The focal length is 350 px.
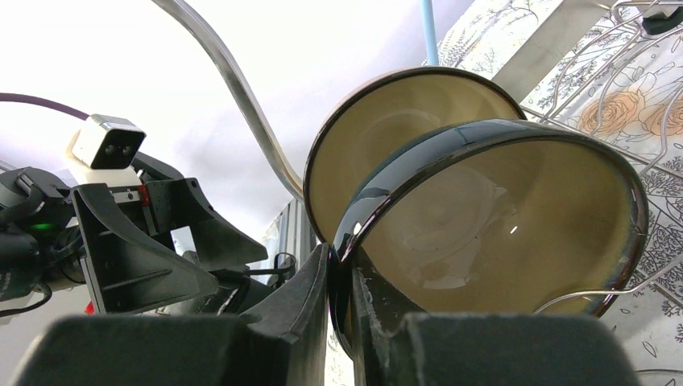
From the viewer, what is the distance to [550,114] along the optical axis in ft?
0.94

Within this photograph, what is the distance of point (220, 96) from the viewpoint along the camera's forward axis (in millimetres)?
618

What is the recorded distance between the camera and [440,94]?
0.600 ft

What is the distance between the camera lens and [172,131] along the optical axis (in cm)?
64.3

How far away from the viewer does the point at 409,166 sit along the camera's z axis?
11.5 centimetres

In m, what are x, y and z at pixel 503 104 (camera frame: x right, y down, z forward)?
(0.081, -0.047, 0.177)

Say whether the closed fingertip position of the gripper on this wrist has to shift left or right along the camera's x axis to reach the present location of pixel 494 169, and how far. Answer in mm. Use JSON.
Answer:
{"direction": "right", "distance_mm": 68}

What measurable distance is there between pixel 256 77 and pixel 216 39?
0.42 metres

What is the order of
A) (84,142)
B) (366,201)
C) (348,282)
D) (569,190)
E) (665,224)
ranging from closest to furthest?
(348,282) → (366,201) → (569,190) → (665,224) → (84,142)

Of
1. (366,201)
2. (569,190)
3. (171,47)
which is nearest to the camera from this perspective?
(366,201)

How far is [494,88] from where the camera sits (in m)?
0.17

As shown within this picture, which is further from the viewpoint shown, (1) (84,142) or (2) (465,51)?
(2) (465,51)

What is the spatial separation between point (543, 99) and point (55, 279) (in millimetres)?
451

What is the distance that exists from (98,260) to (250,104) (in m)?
0.16

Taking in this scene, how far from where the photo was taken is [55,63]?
0.56m

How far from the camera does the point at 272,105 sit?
0.63 metres

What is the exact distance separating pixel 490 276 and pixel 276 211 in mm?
620

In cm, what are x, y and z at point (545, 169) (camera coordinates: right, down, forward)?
(8.6, -1.2, 14.8)

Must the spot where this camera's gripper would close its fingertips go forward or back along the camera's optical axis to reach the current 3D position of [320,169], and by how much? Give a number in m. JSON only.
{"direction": "forward", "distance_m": 0.038}

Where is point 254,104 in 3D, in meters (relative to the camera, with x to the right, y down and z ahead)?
(-0.059, -0.061, 0.229)

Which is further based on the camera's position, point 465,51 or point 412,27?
point 412,27

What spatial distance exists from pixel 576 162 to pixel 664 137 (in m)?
0.12

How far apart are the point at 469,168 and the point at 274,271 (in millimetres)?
397

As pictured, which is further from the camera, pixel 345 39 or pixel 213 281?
pixel 345 39

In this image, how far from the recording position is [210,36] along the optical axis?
0.689 ft

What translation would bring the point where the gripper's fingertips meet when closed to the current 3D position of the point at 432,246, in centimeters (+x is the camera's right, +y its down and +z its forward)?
(4.4, 0.6, 2.3)

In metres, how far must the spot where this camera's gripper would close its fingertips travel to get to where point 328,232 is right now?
0.05
